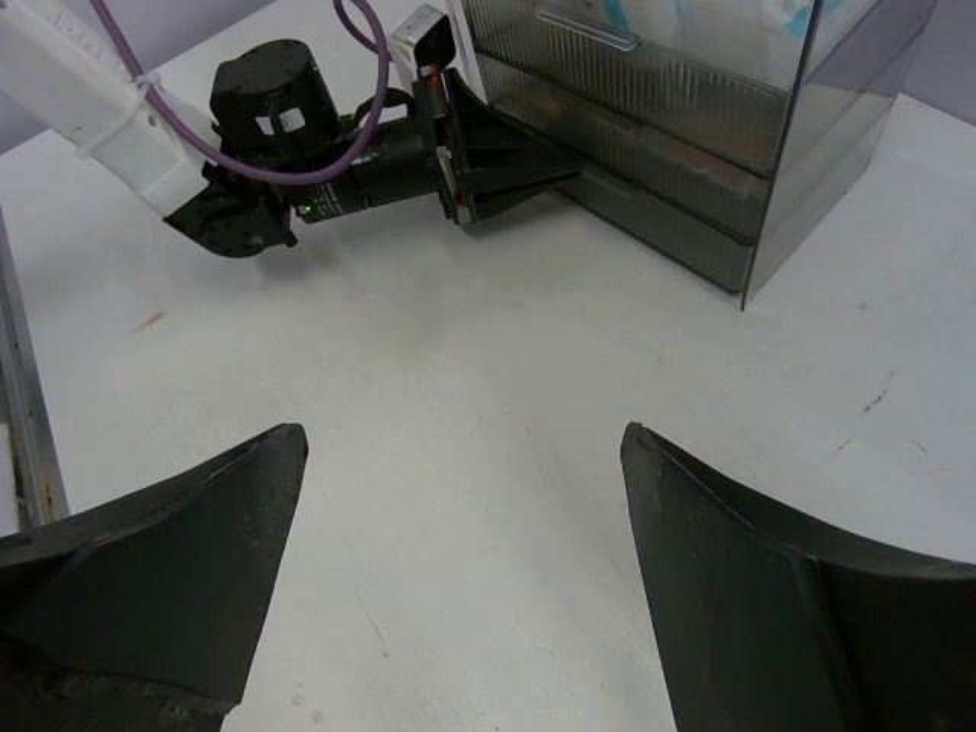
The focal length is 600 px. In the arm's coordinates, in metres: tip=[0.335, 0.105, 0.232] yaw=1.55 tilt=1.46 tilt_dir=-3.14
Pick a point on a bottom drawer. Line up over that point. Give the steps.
Bottom drawer: at (699, 247)
Where the gripper would land: (547, 614)
Gap right in the picture: about 0.114 m
Gap up in the picture: about 0.215 m
Picture right, in the arm's axes = (cos(yaw), sin(yaw)) = (cos(1.55), sin(1.55)) = (0.021, 1.000)
Picture up, in the arm's axes = (-sin(yaw), cos(yaw)) = (-1.000, 0.021)
Move = gap right * picture right + gap up * picture up = 0.114 * (0.021, 1.000) + 0.215 * (-1.000, 0.021) = (-0.213, 0.119) m
New position = tip + move = (0.335, 0.105) + (-0.213, 0.119) = (0.122, 0.224) m
Distance to move = sqrt((-0.213)^2 + 0.119^2) = 0.244 m
Already lined up (within 0.02 m)? 0.244 >= 0.02, so no
